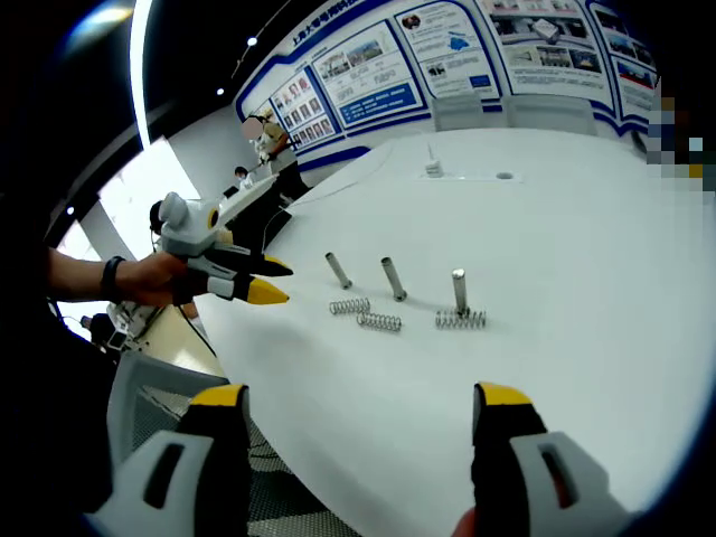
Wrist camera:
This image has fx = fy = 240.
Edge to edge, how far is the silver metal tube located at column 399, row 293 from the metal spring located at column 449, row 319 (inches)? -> 2
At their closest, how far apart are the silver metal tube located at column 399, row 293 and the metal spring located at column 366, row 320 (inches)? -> 1
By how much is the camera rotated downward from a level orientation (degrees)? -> 35
